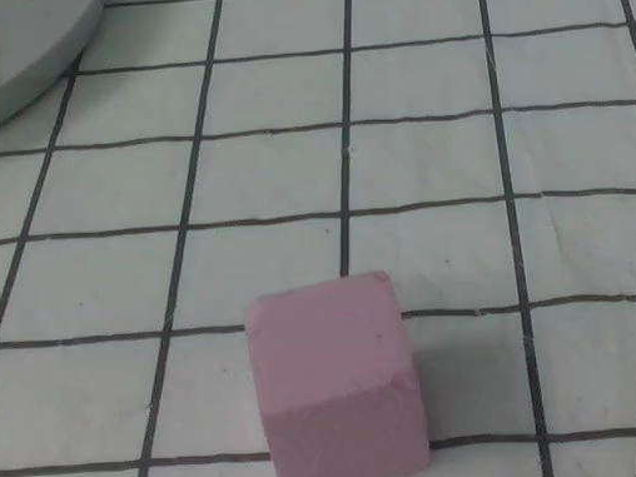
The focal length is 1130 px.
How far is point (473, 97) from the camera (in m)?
0.361
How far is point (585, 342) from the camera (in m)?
0.286
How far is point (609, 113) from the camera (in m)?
0.348
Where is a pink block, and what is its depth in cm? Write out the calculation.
Pixel: (337, 383)
Endpoints: (257, 405), (414, 367)
Size in pixels = √((414 − 257)² + (405 − 367)²) = 162 px
True size ≈ 3.4 cm
Depth = focal length × true size ÷ size in pixels = 1130 × 3.4 ÷ 162 = 23.7 cm
